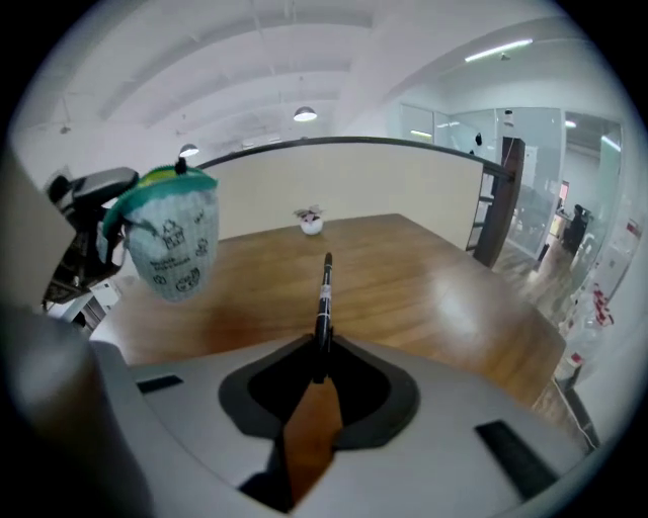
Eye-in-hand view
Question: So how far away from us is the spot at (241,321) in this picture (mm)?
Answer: 194 mm from the camera.

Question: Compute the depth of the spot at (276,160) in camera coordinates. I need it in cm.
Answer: 41.2 cm.

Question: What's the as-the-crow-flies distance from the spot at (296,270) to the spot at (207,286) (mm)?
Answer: Estimated: 194 mm.

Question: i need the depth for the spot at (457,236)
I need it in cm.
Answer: It's 65.5 cm away.

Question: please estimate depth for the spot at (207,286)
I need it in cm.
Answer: The spot at (207,286) sits about 26.7 cm away.

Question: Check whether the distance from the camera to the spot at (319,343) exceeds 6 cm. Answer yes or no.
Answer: Yes.

